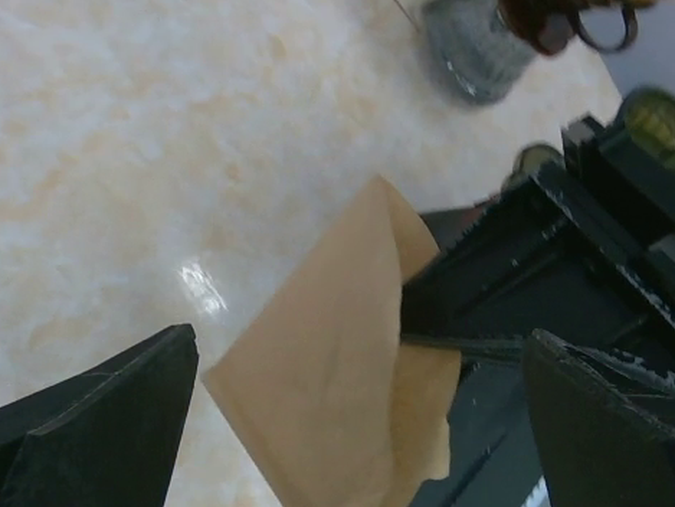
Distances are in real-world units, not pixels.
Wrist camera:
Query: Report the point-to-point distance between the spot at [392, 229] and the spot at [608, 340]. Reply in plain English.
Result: It comes to 3.0 inches.
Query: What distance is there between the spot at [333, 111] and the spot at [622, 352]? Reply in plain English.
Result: That's roughly 13.1 inches.
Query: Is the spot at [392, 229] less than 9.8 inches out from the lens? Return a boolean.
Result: True
